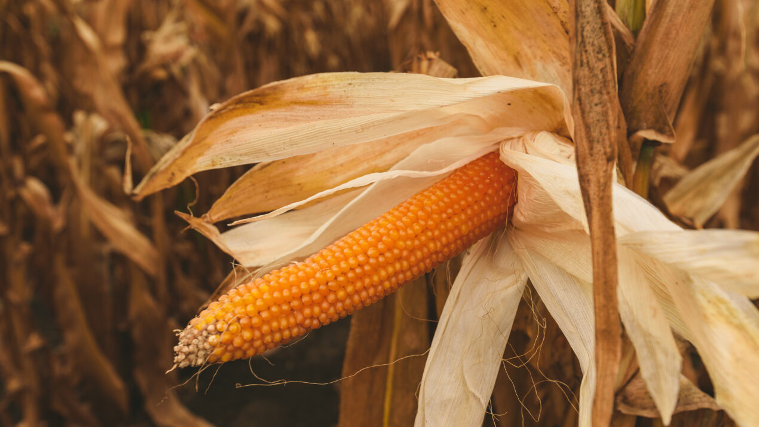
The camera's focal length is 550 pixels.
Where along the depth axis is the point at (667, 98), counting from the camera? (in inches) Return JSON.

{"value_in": 10.3}

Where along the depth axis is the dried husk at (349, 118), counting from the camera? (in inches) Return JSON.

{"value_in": 10.0}

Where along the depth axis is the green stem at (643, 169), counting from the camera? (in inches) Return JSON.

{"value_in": 10.8}

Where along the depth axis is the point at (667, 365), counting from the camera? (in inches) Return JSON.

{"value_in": 7.4}

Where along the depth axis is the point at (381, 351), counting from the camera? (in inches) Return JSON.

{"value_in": 13.2}

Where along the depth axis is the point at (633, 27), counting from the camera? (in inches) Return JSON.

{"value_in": 10.5}

